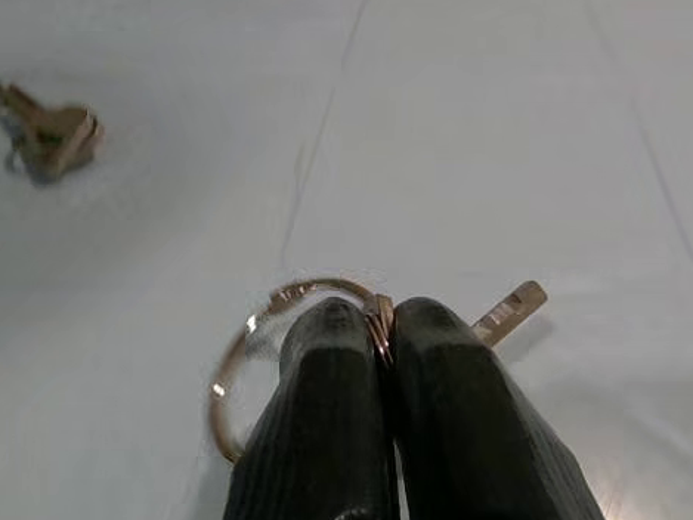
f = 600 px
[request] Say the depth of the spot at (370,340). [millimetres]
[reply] 92
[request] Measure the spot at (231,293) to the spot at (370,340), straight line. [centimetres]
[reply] 5.3
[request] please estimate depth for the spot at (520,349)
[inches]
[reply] 4.9
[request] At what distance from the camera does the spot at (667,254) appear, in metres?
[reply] 0.151
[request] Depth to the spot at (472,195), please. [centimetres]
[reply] 16.7
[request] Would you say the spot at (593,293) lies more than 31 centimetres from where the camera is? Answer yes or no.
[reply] No.
